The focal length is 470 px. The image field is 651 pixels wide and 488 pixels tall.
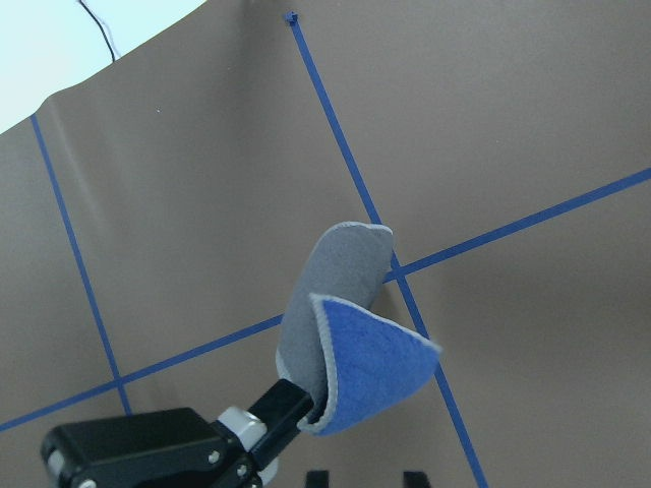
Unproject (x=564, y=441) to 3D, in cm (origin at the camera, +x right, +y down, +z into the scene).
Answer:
(23.8, 20.0, 47.0)

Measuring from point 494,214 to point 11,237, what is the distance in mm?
665

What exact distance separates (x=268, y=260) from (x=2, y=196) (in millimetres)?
435

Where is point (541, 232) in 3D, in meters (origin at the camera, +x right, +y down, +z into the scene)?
(0.219, -0.010, 0.479)

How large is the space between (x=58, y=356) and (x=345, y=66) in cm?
55.0

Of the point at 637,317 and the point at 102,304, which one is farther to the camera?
the point at 102,304

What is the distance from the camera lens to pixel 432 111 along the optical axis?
1.679 feet

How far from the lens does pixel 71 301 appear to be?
652mm

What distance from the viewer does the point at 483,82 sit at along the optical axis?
0.497 metres

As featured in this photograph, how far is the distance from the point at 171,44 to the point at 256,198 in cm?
23.8

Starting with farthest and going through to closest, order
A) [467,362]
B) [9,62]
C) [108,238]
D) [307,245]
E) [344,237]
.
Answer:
[9,62]
[108,238]
[307,245]
[467,362]
[344,237]

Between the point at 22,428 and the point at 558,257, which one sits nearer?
the point at 558,257

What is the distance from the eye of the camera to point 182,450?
272 mm

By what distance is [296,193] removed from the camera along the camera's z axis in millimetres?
556

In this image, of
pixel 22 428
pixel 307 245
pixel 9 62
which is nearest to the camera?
pixel 307 245

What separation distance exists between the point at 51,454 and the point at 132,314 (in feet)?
1.296

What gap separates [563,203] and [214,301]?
1.348 ft

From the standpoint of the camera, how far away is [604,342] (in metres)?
0.460

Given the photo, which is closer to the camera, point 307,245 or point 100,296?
point 307,245

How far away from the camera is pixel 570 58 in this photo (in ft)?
1.551

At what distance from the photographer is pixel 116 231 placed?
0.631m

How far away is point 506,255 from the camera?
1.601ft

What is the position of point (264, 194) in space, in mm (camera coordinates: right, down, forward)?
(-75, -58, 568)
